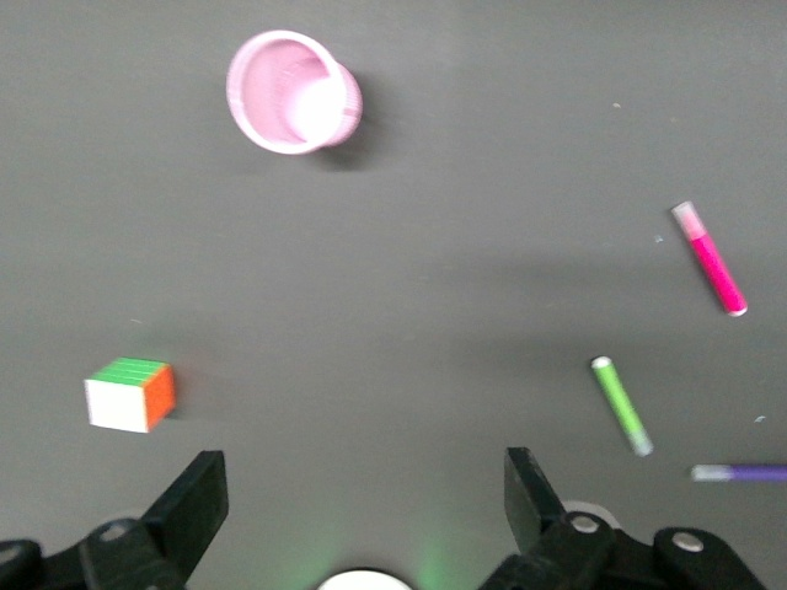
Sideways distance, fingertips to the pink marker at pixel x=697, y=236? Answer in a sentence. Compared with the fingertips, the pink marker at pixel x=697, y=236 sits off to the side by 30.3 cm to the right.
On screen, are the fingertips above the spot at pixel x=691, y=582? Yes.
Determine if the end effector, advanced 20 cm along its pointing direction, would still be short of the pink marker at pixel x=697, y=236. yes
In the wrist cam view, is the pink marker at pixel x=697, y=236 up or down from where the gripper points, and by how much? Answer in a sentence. Relative to where the jaws point in the wrist view, the pink marker at pixel x=697, y=236 is 9.8 cm up.
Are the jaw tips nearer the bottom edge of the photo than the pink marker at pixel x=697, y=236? Yes.
